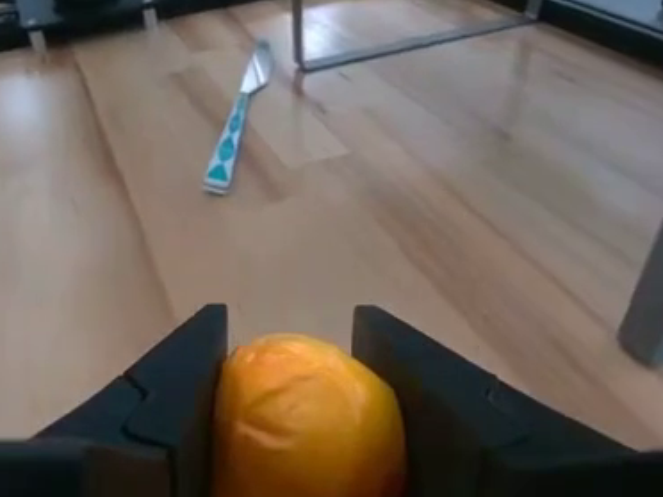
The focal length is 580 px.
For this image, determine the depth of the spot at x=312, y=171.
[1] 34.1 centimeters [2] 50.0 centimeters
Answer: [1] 34.1 centimeters
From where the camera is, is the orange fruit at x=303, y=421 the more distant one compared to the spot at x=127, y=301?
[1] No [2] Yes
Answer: [1] No
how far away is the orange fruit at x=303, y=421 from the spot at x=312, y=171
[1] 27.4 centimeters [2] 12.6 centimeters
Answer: [1] 27.4 centimeters
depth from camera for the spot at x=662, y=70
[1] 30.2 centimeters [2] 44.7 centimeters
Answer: [2] 44.7 centimeters
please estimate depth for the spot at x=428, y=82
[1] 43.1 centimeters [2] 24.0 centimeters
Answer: [1] 43.1 centimeters
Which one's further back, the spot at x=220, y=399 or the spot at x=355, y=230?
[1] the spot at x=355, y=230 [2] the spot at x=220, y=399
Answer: [1] the spot at x=355, y=230
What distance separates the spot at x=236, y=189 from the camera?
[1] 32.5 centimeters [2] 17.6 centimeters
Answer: [1] 32.5 centimeters
